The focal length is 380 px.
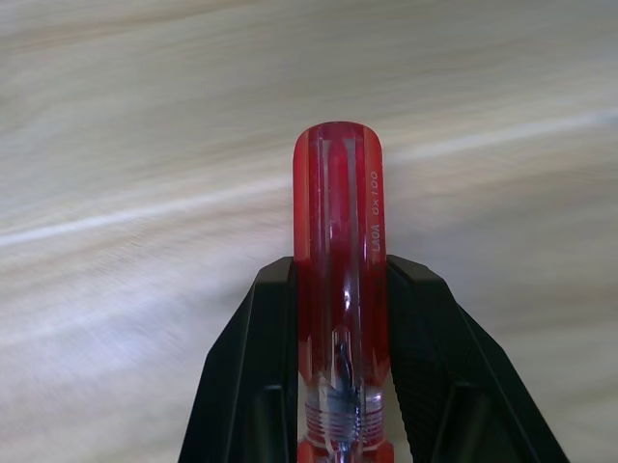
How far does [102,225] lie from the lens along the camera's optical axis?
0.124 m

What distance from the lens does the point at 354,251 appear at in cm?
8.8

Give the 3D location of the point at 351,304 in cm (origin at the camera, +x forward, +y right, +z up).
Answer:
(8.7, 1.0, -1.6)

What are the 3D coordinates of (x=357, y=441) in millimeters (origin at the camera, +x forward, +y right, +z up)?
(86, 11, -48)

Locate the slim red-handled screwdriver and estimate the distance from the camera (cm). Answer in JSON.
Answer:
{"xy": [338, 290], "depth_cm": 8.8}

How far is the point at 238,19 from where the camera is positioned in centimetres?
14.0

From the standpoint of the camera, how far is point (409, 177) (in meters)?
0.123

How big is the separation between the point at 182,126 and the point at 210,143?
1.2cm

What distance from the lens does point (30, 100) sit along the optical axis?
0.457ft

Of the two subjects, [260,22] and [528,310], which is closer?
[528,310]

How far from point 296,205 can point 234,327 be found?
3.8 cm

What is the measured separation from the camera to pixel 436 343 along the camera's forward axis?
6.5 cm

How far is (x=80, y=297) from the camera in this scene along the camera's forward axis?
0.120 m

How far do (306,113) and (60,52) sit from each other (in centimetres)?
10.0

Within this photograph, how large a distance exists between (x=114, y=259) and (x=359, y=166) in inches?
3.31

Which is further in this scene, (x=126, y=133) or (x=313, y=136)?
(x=126, y=133)

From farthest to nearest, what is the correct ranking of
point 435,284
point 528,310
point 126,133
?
point 126,133
point 528,310
point 435,284

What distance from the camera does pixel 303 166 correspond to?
9.5 cm
